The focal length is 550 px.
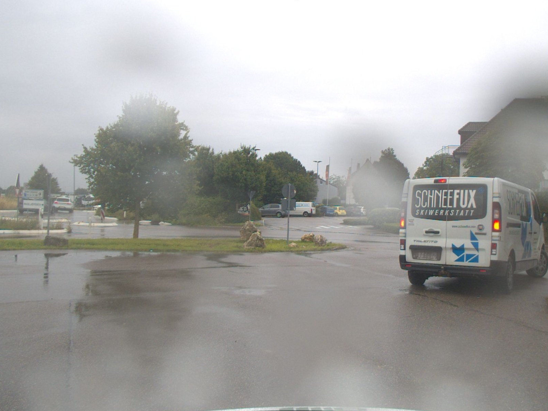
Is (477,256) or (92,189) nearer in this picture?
(477,256)

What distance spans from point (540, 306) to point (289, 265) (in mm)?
6470

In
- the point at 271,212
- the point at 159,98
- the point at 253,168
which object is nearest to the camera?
the point at 159,98

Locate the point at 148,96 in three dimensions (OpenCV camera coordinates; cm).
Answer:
(-492, -409, 2188)

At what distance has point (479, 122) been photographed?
57.0 m

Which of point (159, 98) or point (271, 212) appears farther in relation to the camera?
point (271, 212)

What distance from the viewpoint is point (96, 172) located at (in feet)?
71.7

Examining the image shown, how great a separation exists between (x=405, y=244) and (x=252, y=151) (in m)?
39.6

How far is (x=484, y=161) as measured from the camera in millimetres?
36441

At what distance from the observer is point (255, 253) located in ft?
57.4

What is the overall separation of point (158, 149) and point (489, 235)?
14081mm

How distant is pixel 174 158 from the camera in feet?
71.8

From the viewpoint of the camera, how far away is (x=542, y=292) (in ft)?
32.8

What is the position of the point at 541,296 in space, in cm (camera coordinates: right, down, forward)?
(464, 150, 943)

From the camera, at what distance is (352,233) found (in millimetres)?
37196

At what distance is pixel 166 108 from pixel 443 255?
15574 millimetres

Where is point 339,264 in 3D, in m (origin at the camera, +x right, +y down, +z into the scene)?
(1.62, 1.40, 13.64)

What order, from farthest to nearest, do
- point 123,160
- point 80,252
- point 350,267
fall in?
point 123,160 > point 80,252 > point 350,267

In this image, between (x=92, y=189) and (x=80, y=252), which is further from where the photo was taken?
(x=92, y=189)

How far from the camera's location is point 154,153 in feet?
70.9

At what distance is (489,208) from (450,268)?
1.16 meters

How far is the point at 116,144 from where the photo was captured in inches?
818

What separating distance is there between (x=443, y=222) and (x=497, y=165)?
1145 inches
